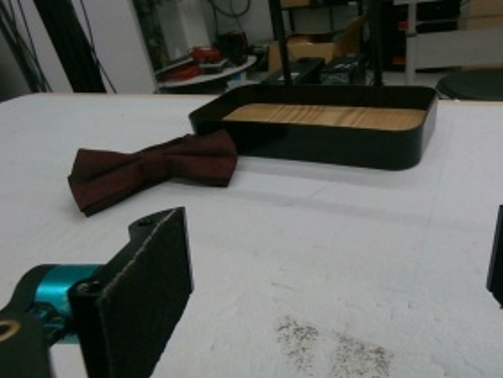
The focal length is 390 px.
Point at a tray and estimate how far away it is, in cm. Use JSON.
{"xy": [325, 141], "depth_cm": 28.2}
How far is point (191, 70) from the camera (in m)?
2.80
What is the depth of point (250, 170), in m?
0.30
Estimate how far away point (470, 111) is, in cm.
34.8
